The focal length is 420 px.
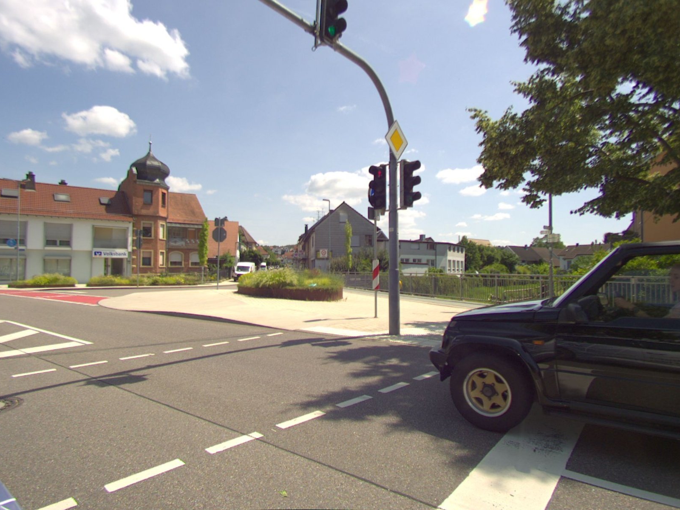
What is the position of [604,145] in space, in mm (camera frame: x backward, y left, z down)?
(-9787, -5803, -2340)

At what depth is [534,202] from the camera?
11.3 metres

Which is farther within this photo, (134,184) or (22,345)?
(134,184)

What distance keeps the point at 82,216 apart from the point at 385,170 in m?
38.1

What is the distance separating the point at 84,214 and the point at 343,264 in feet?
87.5

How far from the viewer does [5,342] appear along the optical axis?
7736 mm

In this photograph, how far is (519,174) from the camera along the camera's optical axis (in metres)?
10.7

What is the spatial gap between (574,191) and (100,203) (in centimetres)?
4156

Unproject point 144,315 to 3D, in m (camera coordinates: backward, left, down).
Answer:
(-12.30, 5.85, 1.76)

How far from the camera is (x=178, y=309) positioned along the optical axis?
13.2 meters

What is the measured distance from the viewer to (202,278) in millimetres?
42539

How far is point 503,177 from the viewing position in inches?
423

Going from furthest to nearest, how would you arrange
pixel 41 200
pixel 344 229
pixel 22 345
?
pixel 344 229 → pixel 41 200 → pixel 22 345

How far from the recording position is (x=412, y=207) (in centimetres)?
861

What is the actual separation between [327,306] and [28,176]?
3795 centimetres

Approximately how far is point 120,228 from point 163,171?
709 centimetres

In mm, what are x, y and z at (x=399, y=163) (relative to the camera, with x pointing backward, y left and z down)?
(-8684, -1183, -1797)

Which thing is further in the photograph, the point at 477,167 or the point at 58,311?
the point at 58,311

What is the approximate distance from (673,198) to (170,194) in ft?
165

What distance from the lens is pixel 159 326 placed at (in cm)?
995

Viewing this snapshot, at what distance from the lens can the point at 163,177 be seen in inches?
1703

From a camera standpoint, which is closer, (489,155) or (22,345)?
(22,345)

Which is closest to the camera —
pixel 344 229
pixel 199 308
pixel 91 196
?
pixel 199 308
